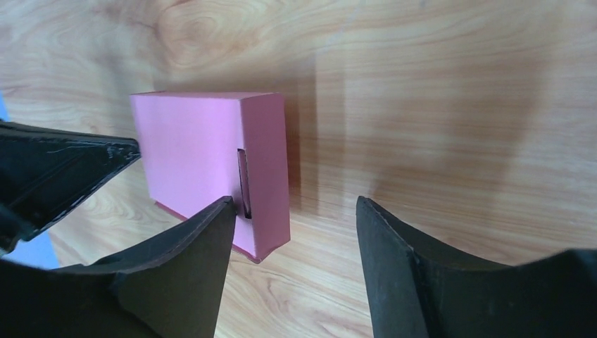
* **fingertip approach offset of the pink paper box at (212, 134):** 25 millimetres
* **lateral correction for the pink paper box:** Left
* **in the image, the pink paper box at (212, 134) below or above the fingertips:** Above
